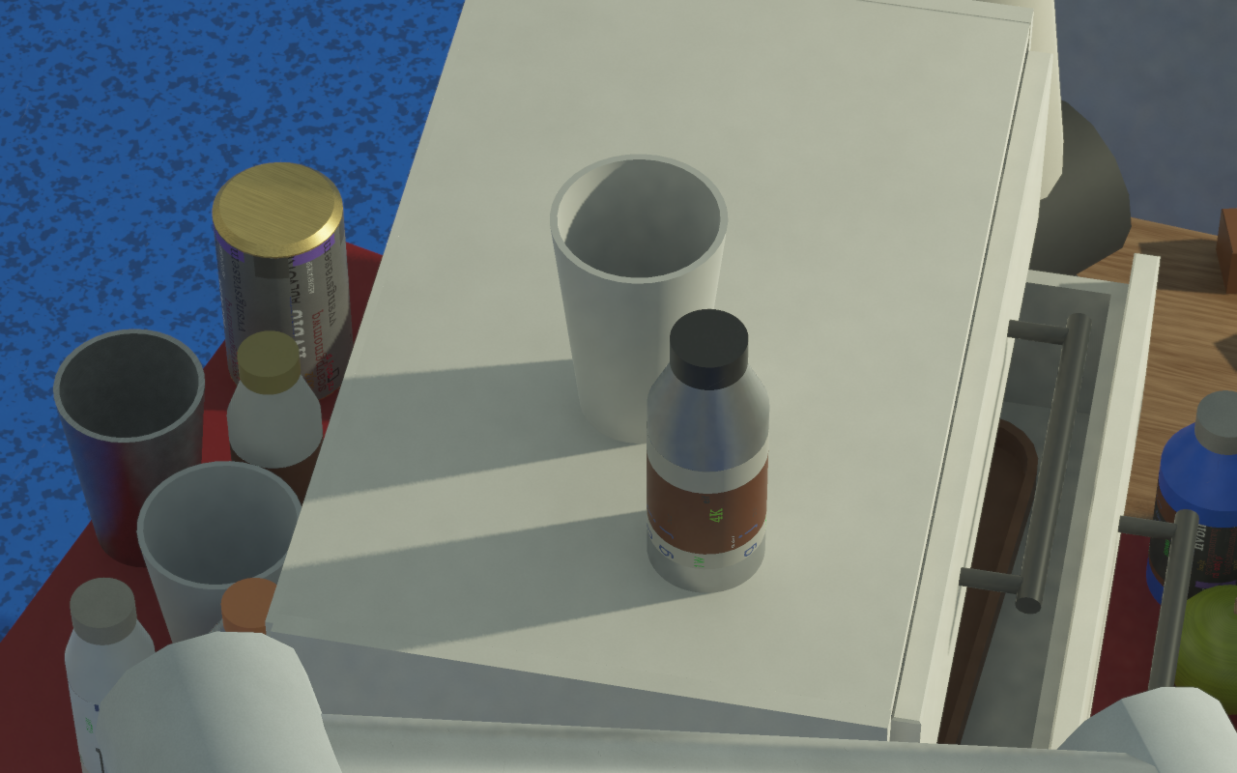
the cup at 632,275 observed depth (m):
1.85
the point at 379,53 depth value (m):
3.74
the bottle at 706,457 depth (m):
1.73
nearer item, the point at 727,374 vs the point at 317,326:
point at 727,374
